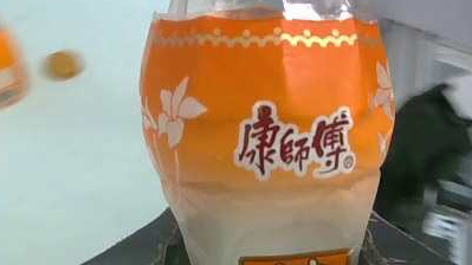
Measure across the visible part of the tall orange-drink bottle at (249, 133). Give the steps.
Real span ≈ 5.0 cm
Opposite edges: (144, 133), (389, 133)
Span in pixels = 389 − 144 = 245 px
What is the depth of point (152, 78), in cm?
9.1
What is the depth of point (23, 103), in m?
0.54
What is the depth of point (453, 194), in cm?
58.7
